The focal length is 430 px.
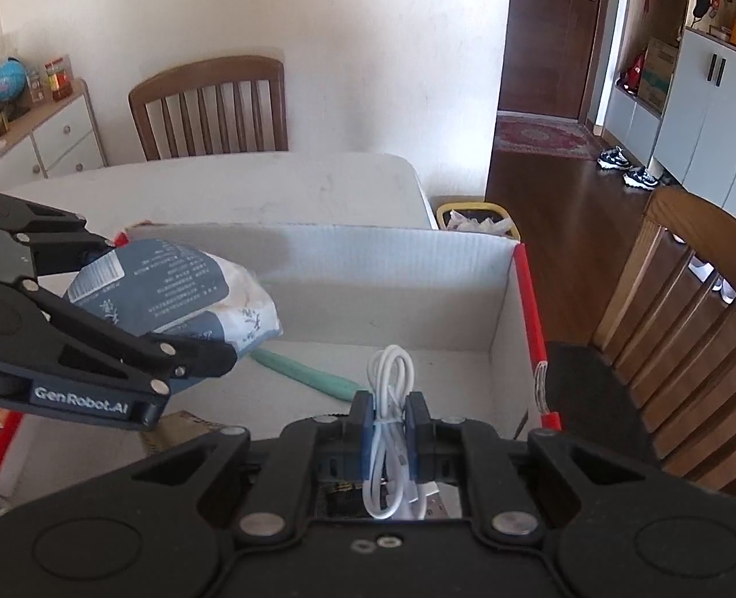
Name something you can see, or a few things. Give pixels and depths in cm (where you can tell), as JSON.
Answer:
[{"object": "coiled white cable", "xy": [390, 373]}, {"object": "green strip", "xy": [308, 370], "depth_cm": 31.3}]

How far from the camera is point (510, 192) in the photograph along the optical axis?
198.5cm

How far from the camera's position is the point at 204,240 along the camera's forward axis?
0.916 ft

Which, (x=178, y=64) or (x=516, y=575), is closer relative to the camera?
(x=516, y=575)

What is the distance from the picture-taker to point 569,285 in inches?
59.77

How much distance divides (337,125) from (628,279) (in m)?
0.927

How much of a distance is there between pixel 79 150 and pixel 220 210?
3.353 feet

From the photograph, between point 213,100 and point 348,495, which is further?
point 213,100

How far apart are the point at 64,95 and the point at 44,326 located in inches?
55.29

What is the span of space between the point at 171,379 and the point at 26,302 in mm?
69

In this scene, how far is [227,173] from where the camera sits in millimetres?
551

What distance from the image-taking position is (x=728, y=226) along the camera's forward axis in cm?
42.3

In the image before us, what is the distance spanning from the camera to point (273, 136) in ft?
3.807

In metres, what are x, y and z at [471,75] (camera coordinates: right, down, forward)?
(0.289, -0.639, 1.079)

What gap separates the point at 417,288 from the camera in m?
0.289

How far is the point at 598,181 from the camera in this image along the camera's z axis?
2097 mm

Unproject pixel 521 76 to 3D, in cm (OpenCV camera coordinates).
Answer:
(102.7, -151.9, 250.1)

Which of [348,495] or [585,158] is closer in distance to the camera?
[348,495]
